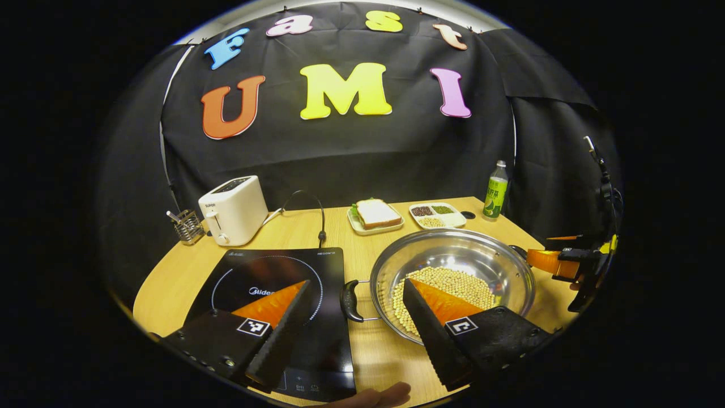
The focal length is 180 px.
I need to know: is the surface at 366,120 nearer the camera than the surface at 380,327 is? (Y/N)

N.

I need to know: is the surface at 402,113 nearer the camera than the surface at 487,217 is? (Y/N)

N.

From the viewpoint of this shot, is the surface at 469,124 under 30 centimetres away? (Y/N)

N.

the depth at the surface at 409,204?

Roughly 58.6 centimetres.

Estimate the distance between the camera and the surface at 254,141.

Roughly 55.8 centimetres.

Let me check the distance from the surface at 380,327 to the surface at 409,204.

Roughly 45.9 centimetres.

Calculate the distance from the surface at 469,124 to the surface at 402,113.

Roughly 32.1 centimetres.

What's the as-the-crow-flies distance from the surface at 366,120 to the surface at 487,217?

Roughly 55.0 centimetres.

